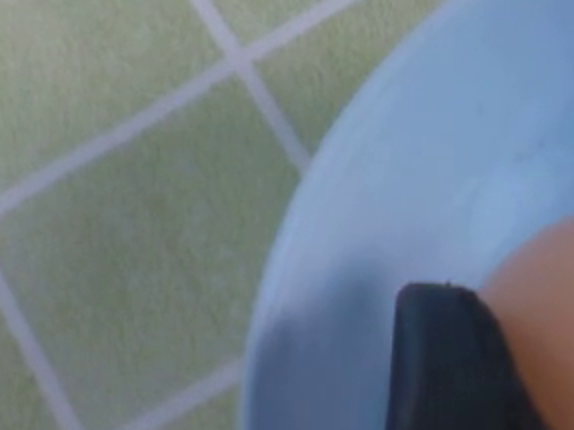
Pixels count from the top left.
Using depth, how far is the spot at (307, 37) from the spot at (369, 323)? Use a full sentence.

From the spot at (307, 37) to the spot at (369, 323) it is 2.5 inches.

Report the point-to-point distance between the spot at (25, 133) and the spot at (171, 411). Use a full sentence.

The real-world distance between the spot at (25, 133) and the spot at (171, 411) is approximately 2.2 inches.

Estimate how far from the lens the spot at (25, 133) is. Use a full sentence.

The camera is separated from the spot at (25, 133) by 8.2 inches.

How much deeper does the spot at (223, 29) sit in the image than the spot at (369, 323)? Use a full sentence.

From the viewpoint, the spot at (223, 29) is farther than the spot at (369, 323) by approximately 1.9 inches.

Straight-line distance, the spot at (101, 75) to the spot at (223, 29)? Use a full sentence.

distance from the spot at (101, 75) to the spot at (223, 29) is roughly 0.9 inches

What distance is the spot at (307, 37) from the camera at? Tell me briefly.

The spot at (307, 37) sits 8.1 inches from the camera.

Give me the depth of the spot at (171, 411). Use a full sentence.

The range from the camera to the spot at (171, 411) is 7.6 inches.

